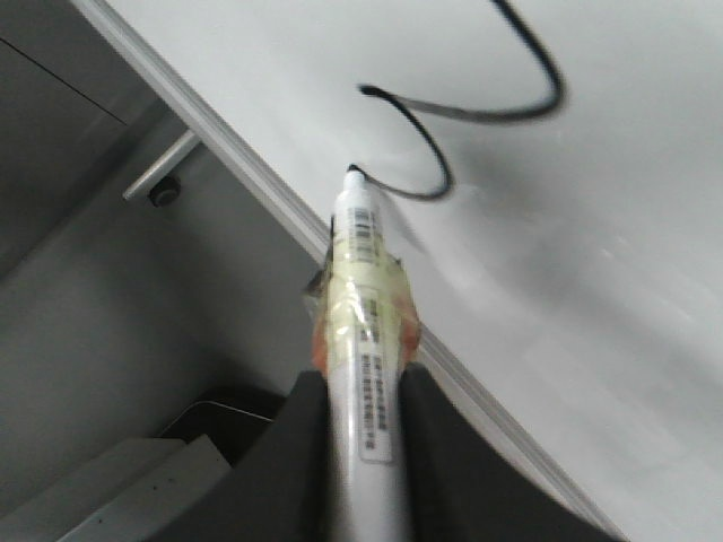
(1) Estimate depth: the spot at pixel (542, 505).
Solution: 68 mm
(2) how far apart the spot at pixel (461, 251) and the spot at pixel (447, 311)
Solution: 29 mm
(3) what is distance of the spot at pixel (83, 416) to the camera
Solution: 1103 mm
(4) Distance from camera to the spot at pixel (447, 311): does it exceed 100 mm? Yes or no?
Solution: yes
(5) For this image, is the spot at pixel (602, 169) less than 200 mm away from the camera? Yes or no?
Solution: yes
(6) Please tell me the depth of the spot at pixel (524, 166) as seen from the camera.
Solution: 125 mm
(7) Could you estimate how far the spot at pixel (462, 158) is from the camera?
Solution: 138 mm
